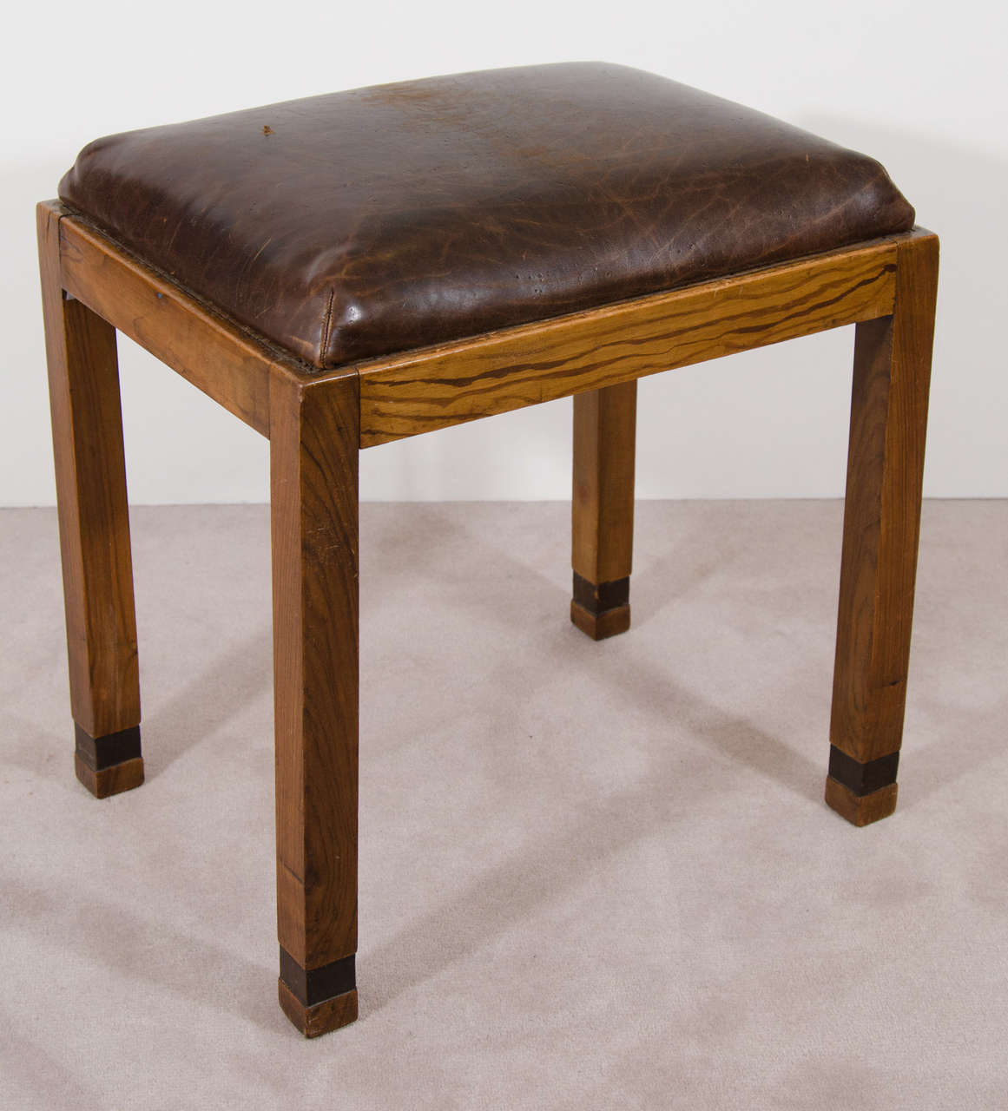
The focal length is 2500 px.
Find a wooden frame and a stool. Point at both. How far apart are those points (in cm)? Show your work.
Wooden frame: pixel (444, 401), depth ≈ 142.5 cm
Stool: pixel (444, 337), depth ≈ 141.5 cm
Difference in the image plane ≈ 3.6 cm
Depth difference = 142.5 - 141.5 = 1.0 cm
Total distance = √(difference in the image plane² + depth difference²) = √(3.6² + 1.0²) = 3.7 cm
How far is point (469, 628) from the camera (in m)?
2.00
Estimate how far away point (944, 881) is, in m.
1.69
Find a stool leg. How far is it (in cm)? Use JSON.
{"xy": [314, 697], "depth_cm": 145.3}
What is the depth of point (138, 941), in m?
1.62
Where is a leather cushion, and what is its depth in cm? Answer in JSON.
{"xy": [473, 202], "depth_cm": 145.2}
